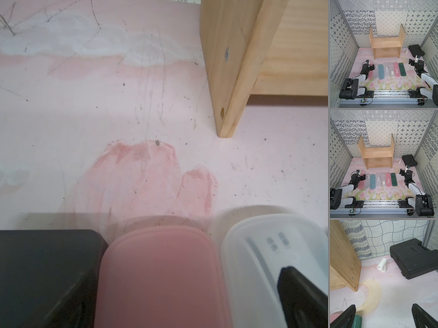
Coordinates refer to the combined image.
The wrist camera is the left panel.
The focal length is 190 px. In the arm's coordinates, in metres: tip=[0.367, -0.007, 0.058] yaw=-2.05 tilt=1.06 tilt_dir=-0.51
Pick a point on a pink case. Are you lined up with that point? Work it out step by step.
Pink case: at (160, 285)
Where the gripper would land if lowered vertically: (185, 283)
Error right in the image ≈ -0.014 m
Error up in the image ≈ -0.001 m
Image right, in the arm's axes = (cos(yaw), sin(yaw)) = (cos(-2.05), sin(-2.05)) = (-0.461, -0.887)
Image up, in the arm's axes = (-sin(yaw), cos(yaw)) = (0.887, -0.461)
Move = error right · image right + error up · image up = -0.014 · (-0.461, -0.887) + (-0.001) · (0.887, -0.461) = (0.006, 0.013) m
Goal = tip + move = (0.367, -0.007) + (0.006, 0.013) = (0.373, 0.006) m
Distance to move = √(0.006² + 0.013²) = 0.014 m
Lined up (within 0.02 m)? 0.014 < 0.02, so yes
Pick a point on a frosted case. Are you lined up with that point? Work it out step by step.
Frosted case: at (268, 263)
Where the gripper would land if lowered vertically: (185, 283)
Error right in the image ≈ 0.054 m
Error up in the image ≈ 0.011 m
Image right, in the arm's axes = (cos(yaw), sin(yaw)) = (cos(-2.05), sin(-2.05)) = (-0.461, -0.887)
Image up, in the arm's axes = (-sin(yaw), cos(yaw)) = (0.887, -0.461)
Move = error right · image right + error up · image up = 0.054 · (-0.461, -0.887) + 0.011 · (0.887, -0.461) = (-0.015, -0.053) m
Goal = tip + move = (0.367, -0.007) + (-0.015, -0.053) = (0.352, -0.060) m
Distance to move = √((-0.015)² + (-0.053)²) = 0.055 m
Lined up (within 0.02 m)? 0.055 ≥ 0.02, so no
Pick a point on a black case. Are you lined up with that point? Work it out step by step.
Black case: at (18, 285)
Where the gripper would land if lowered vertically: (185, 283)
Error right in the image ≈ -0.089 m
Error up in the image ≈ -0.002 m
Image right, in the arm's axes = (cos(yaw), sin(yaw)) = (cos(-2.05), sin(-2.05)) = (-0.461, -0.887)
Image up, in the arm's axes = (-sin(yaw), cos(yaw)) = (0.887, -0.461)
Move = error right · image right + error up · image up = -0.089 · (-0.461, -0.887) + (-0.002) · (0.887, -0.461) = (0.039, 0.080) m
Goal = tip + move = (0.367, -0.007) + (0.039, 0.080) = (0.406, 0.073) m
Distance to move = √(0.039² + 0.080²) = 0.089 m
Lined up (within 0.02 m)? 0.089 ≥ 0.02, so no
